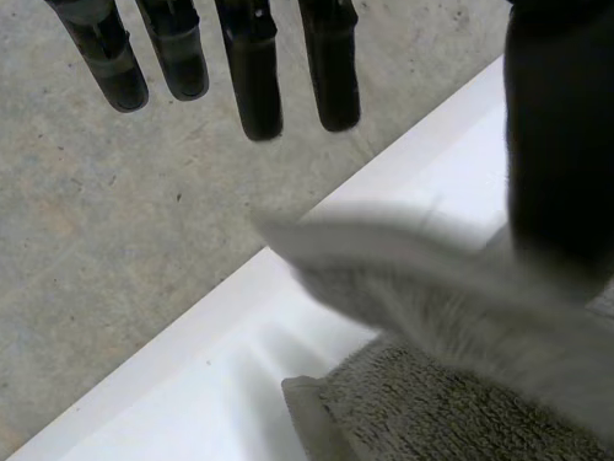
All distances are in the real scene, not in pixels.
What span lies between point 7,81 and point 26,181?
93 mm

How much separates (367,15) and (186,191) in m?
0.300

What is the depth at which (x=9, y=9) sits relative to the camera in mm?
457

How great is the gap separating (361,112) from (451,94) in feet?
0.437

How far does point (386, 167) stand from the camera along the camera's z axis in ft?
1.636

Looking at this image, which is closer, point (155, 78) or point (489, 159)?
point (489, 159)

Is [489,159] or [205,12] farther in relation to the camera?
[205,12]

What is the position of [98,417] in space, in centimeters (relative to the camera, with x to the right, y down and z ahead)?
(-16.7, 15.0, 39.2)

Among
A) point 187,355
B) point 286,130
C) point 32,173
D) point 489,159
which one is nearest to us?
point 489,159

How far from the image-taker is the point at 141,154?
500 mm

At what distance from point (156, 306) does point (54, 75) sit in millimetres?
247

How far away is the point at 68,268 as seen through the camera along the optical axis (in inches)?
19.09

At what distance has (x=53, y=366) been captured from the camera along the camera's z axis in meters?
0.486

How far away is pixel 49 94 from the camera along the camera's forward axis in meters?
0.471

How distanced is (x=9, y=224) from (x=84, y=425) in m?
0.205

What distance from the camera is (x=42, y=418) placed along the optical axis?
48.4 centimetres

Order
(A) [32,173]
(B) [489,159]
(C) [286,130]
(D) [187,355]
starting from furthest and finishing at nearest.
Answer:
(C) [286,130]
(A) [32,173]
(D) [187,355]
(B) [489,159]

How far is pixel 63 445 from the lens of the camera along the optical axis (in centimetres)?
38.9

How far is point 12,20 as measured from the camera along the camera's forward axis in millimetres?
458

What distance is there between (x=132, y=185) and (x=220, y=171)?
9.1 cm

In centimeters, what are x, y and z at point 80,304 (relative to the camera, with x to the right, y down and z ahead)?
(-22.6, 7.4, 49.0)

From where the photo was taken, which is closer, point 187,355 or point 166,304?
point 187,355

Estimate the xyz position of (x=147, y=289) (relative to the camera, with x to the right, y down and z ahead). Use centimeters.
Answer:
(-16.5, 6.2, 51.0)
